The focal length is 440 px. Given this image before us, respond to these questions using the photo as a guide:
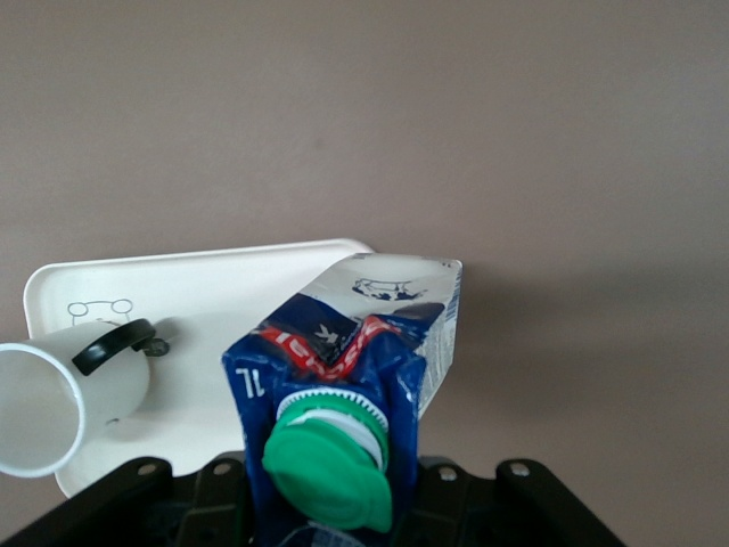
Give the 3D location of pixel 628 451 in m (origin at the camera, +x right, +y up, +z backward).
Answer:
(0.209, -0.141, -0.349)

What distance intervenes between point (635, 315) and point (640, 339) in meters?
0.020

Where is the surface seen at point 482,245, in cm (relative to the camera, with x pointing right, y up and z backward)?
(8.9, 2.3, -34.0)

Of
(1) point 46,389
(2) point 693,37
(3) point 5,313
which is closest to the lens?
(2) point 693,37

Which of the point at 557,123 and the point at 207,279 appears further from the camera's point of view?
the point at 207,279

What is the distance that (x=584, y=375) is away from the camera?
0.345m

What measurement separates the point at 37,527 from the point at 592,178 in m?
0.356

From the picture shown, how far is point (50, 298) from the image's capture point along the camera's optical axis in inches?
14.85

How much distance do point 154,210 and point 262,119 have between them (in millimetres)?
118

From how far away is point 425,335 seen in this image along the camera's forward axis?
13.6 cm

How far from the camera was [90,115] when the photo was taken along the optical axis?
0.359m

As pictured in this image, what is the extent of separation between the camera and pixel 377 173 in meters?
0.342

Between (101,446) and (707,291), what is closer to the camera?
(707,291)

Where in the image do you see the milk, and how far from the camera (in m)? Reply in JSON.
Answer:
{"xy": [341, 364], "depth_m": 0.110}

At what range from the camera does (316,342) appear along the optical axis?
124 mm

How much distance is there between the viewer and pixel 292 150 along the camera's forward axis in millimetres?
346

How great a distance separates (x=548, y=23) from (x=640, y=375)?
0.274 m

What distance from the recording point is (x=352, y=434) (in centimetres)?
9.6
